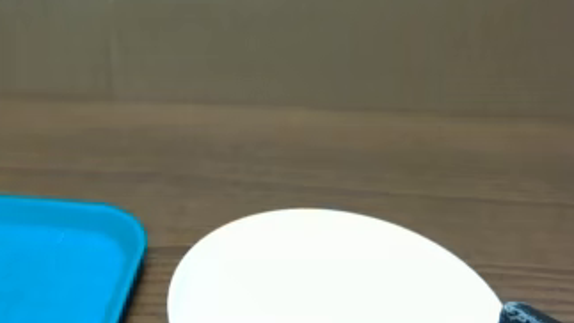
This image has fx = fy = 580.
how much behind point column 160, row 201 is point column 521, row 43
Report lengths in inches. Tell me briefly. Around 5.9 inches deeper.
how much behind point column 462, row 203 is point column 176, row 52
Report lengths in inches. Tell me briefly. Around 4.5 inches deeper.
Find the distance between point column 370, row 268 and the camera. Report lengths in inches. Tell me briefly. Roughly 15.0 inches from the viewpoint.
